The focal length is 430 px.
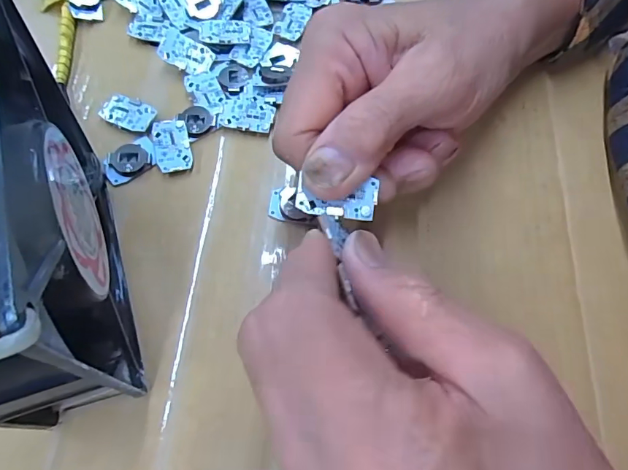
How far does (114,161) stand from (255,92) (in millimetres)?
85

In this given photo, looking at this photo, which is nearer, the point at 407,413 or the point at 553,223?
the point at 407,413

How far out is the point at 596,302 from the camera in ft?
0.685

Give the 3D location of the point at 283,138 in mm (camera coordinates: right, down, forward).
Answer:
(-12, -37, 166)

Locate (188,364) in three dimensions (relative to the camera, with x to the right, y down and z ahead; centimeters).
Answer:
(-5.5, 5.7, 19.1)

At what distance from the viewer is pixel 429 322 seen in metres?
0.126

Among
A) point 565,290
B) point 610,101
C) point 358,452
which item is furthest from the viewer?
point 610,101

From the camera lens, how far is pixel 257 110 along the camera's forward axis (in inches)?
9.42

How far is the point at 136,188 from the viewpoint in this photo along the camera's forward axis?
0.225 m

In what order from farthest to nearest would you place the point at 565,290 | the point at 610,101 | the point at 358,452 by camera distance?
the point at 610,101 → the point at 565,290 → the point at 358,452

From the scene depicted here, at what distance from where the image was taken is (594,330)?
0.201 metres

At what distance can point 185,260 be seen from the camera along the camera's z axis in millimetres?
209

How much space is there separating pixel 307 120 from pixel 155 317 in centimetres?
11.3

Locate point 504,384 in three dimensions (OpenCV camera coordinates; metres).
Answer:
(0.049, 0.039, 0.112)

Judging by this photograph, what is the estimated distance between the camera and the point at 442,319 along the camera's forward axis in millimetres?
125

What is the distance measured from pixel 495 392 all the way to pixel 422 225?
11.9 cm

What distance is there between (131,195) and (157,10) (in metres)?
0.125

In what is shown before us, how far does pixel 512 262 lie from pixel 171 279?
0.168 metres

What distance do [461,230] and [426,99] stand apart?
9.1cm

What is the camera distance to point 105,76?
9.89 inches

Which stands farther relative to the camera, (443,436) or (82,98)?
(82,98)

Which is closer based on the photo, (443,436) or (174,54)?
(443,436)

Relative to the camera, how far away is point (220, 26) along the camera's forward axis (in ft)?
0.836
